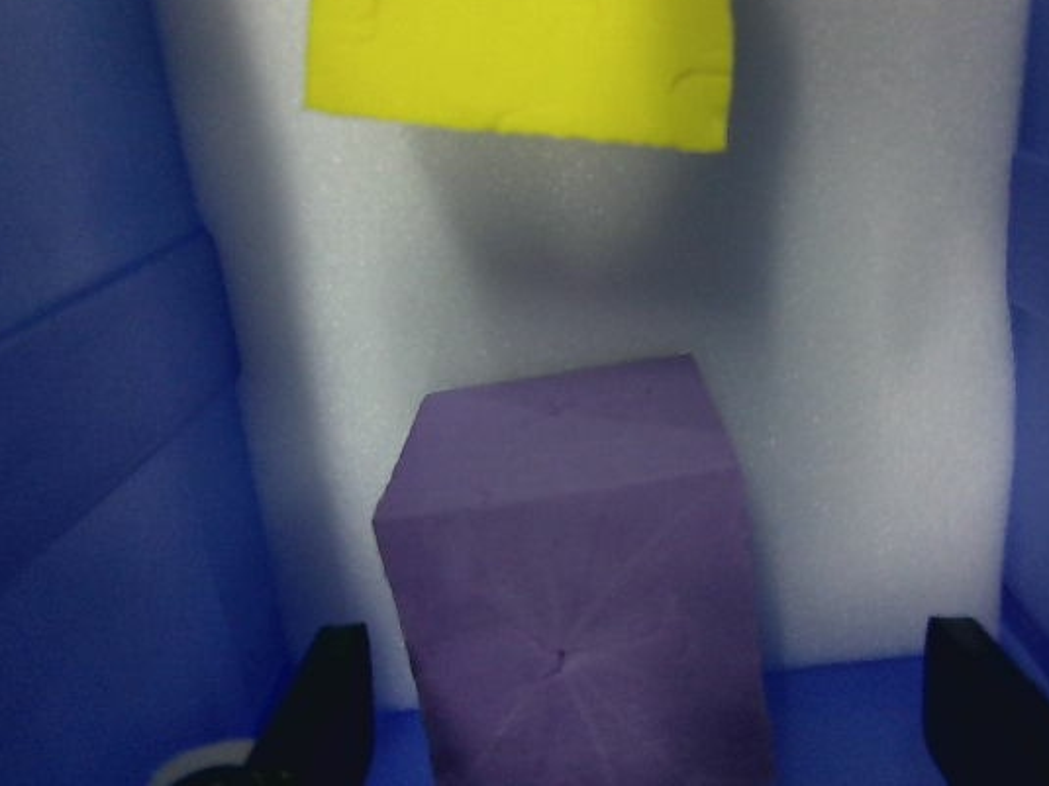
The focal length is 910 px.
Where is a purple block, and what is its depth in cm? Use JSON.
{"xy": [561, 520], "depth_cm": 14.3}
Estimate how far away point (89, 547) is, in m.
0.14
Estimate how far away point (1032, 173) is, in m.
0.18
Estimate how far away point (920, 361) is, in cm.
19.7
